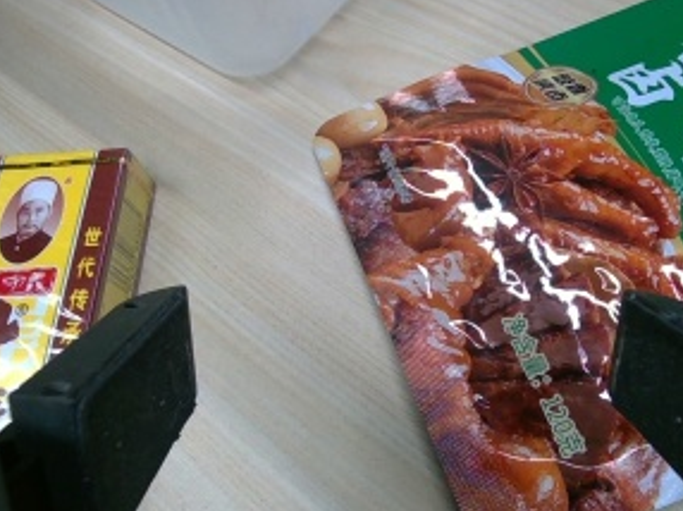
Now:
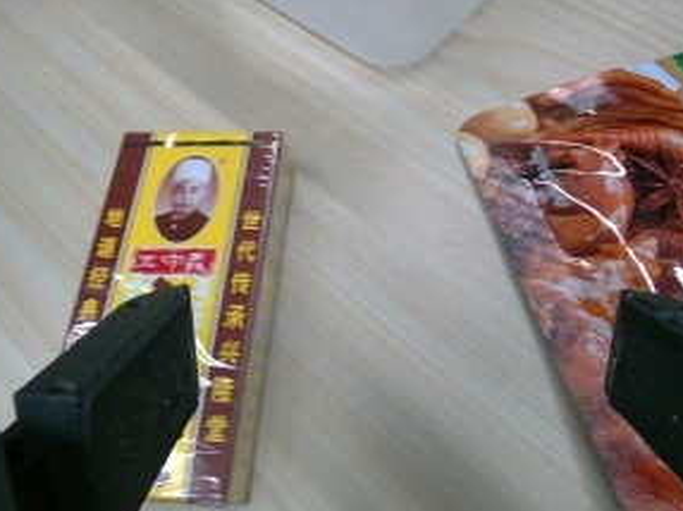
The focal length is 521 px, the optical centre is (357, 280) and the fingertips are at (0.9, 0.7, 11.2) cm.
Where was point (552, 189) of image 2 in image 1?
[398, 186]
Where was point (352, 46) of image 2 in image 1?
[213, 60]
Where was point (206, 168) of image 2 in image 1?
[52, 188]
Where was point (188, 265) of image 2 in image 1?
[28, 286]
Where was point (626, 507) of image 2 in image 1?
[458, 494]
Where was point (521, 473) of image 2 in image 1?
[365, 470]
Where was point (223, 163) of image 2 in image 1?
[68, 182]
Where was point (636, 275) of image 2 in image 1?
[473, 265]
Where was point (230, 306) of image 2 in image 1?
[67, 323]
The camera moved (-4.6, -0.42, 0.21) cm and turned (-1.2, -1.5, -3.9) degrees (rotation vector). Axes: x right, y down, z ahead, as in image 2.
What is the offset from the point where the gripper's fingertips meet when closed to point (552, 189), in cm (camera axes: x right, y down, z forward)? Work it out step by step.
Match in image 1: (398, 186)
Lens distortion: small
Without the rotation = (398, 186) rotated by (1.2, 1.5, 3.9) degrees = (419, 178)
Shift in x = 419 − 552 = -133 px
Pixels from centre = 419 − 357 = 62 px
Depth = (focal length × move right − pixels from centre × move ahead) ÷ shift = (521 × (-4.6) − 62 × 0.21) ÷ (-133) = (-2396.6 − 13.02) ÷ (-133) = -2409.62 ÷ (-133) = 18.1 cm
Right of the camera = (x − centre x) × depth ÷ focal length = (552 − 357) × 18.1 ÷ 521 = 6.8 cm
Down from the camera = (y − centre y) × depth ÷ focal length = (189 − 280) × 18.1 ÷ 521 = -3.2 cm
Offset = (right, down, depth) − fingertips = (6.8, -3.2, 18.1) − (0.9, 0.7, 11.2) = (5.9, -3.9, 6.9) cm
If I closed now, would that point be between the fingertips? no
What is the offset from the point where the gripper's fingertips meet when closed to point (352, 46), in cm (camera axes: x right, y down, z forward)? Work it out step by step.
Match in image 1: (213, 60)
Lens distortion: small
Without the rotation = (213, 60) rotated by (1.2, 1.5, 3.9) degrees = (242, 40)
Shift in x = 242 − 352 = -110 px
Pixels from centre = 242 − 357 = -115 px
Depth = (focal length × move right − pixels from centre × move ahead) ÷ shift = (521 × (-4.6) − (-115) × 0.21) ÷ (-110) = (-2396.6 − (-24.15)) ÷ (-110) = -2372.45 ÷ (-110) = 21.6 cm
Right of the camera = (x − centre x) × depth ÷ focal length = (352 − 357) × 21.6 ÷ 521 = -0.2 cm
Down from the camera = (y − centre y) × depth ÷ focal length = (46 − 280) × 21.6 ÷ 521 = -9.7 cm
Offset = (right, down, depth) − fingertips = (-0.2, -9.7, 21.6) − (0.9, 0.7, 11.2) = (-1.1, -10.4, 10.4) cm
If I closed now, would that point be between the fingertips? no
